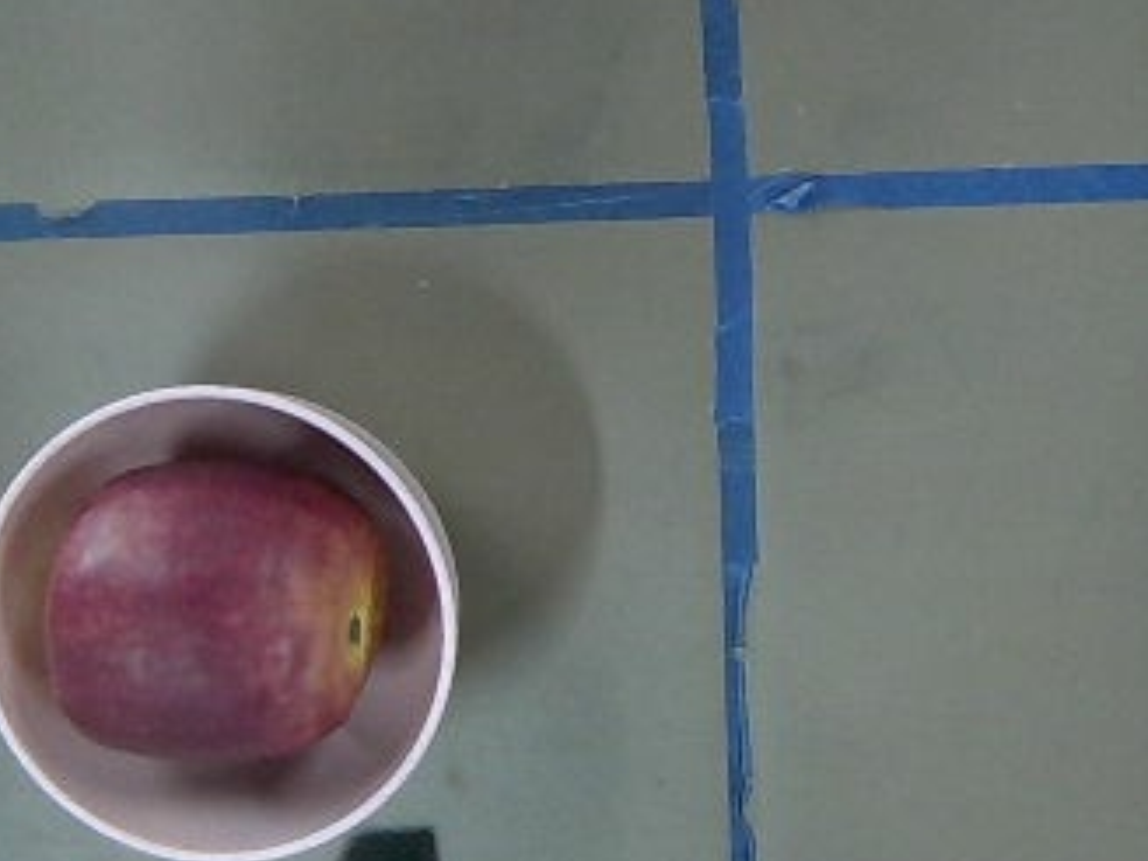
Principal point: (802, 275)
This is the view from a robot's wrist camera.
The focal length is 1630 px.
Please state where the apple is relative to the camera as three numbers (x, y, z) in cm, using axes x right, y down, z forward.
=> -13.8, 7.4, 38.5
